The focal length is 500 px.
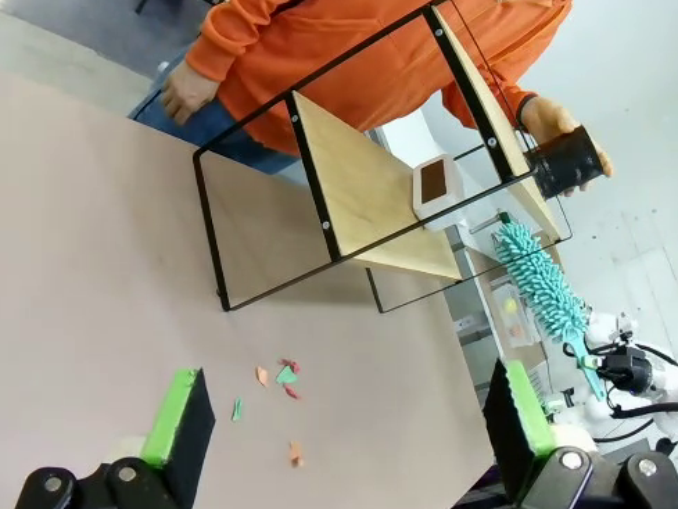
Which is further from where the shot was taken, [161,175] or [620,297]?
[620,297]

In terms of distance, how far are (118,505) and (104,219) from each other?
429mm

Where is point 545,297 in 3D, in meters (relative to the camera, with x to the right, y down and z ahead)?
(0.396, 0.082, 0.903)

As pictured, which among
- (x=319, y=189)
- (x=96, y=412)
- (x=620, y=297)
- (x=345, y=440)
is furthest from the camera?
(x=620, y=297)

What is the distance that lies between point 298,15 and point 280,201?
0.283m

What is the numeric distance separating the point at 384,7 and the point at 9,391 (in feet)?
1.999

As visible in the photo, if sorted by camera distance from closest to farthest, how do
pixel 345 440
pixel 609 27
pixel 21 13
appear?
pixel 345 440 < pixel 21 13 < pixel 609 27

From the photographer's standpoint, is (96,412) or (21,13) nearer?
(96,412)

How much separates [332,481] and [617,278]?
11.876 feet

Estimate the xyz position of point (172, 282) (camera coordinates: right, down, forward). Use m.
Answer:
(-0.175, 0.029, 0.507)

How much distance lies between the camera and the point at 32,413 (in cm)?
31.6

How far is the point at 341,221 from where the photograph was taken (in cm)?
50.8

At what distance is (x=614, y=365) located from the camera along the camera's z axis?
86.5 centimetres

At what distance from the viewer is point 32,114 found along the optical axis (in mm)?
423

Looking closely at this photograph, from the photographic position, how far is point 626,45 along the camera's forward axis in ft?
9.068

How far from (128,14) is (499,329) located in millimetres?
2287

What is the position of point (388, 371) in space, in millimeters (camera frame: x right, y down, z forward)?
(85, 198, 831)

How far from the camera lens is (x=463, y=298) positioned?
2340mm

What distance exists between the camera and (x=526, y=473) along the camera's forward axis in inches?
4.14

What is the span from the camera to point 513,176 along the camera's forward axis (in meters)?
0.405

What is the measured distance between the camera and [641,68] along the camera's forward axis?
3.005 meters

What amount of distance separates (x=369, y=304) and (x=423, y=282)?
32.6cm

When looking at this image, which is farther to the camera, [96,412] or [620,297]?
[620,297]
